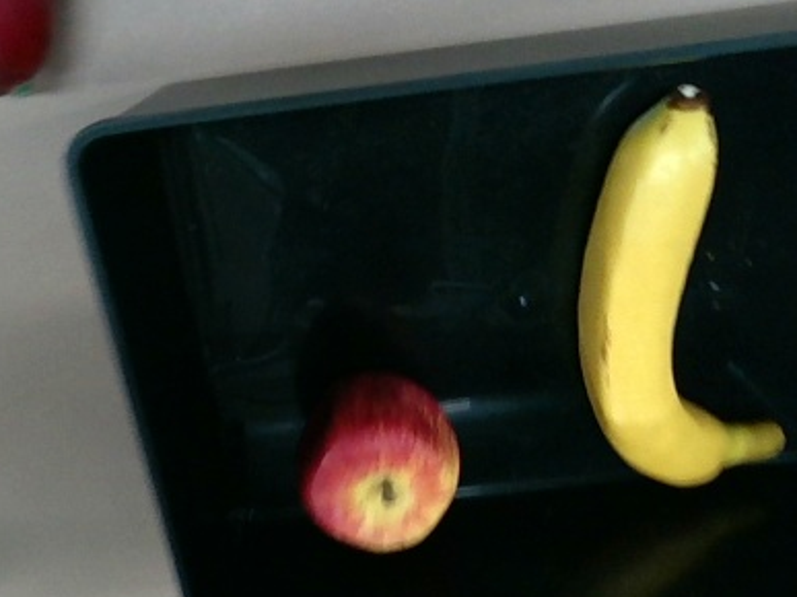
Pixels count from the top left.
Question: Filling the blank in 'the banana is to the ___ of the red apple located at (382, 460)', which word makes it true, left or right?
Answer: Right

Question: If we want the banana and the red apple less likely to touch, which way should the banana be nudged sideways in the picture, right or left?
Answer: Right

